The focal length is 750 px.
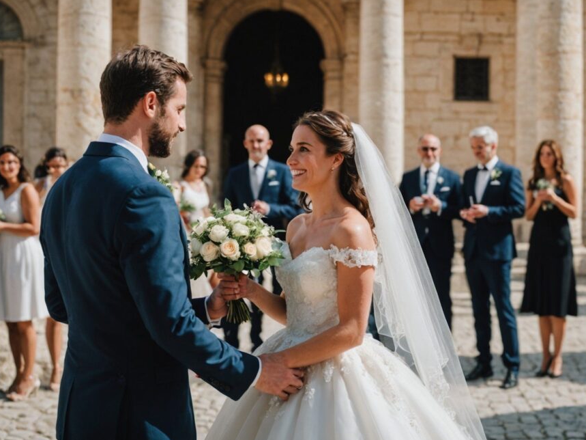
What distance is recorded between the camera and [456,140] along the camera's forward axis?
18.1m

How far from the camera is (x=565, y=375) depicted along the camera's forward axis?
7.88m

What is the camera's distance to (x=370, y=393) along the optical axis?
10.4ft

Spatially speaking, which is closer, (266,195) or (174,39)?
(266,195)

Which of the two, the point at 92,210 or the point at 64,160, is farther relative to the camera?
the point at 64,160

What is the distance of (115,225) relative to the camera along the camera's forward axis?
2642 millimetres

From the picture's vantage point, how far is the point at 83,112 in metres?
11.2

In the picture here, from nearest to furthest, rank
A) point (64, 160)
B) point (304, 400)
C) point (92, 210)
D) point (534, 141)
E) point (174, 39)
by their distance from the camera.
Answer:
point (92, 210) < point (304, 400) < point (64, 160) < point (174, 39) < point (534, 141)

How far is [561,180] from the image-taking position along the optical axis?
798cm

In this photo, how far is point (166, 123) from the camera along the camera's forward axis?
2867 millimetres

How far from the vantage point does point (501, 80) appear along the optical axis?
18177 millimetres

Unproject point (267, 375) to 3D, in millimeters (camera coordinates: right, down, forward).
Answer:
(-103, 619, 3028)

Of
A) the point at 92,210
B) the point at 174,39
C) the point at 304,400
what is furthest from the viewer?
the point at 174,39

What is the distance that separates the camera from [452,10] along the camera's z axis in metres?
18.1

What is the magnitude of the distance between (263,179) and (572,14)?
8.45 m

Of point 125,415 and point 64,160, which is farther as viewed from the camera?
point 64,160

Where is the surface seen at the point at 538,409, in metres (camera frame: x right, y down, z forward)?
(2.20, 1.70, 6.65)

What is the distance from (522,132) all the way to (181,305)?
561 inches

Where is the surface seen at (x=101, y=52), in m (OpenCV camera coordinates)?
(-2.88, -2.52, 11.55)

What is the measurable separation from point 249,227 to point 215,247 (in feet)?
0.60

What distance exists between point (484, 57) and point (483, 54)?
0.28ft

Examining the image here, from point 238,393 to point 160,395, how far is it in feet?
0.92

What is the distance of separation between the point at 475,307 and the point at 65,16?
7.53 metres
